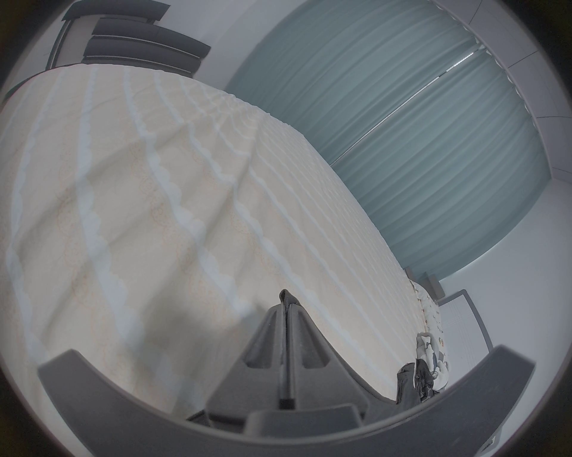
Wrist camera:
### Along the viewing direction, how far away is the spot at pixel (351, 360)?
about 0.167 metres

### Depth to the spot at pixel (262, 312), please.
about 0.133 metres

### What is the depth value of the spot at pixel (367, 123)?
about 1.034 metres

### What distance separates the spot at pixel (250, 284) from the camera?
about 0.142 metres

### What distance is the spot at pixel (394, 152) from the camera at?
about 1.028 metres

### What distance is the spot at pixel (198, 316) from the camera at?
about 0.095 metres

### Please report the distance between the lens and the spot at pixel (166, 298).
about 0.085 metres

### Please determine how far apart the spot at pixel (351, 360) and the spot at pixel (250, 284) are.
about 0.187 metres

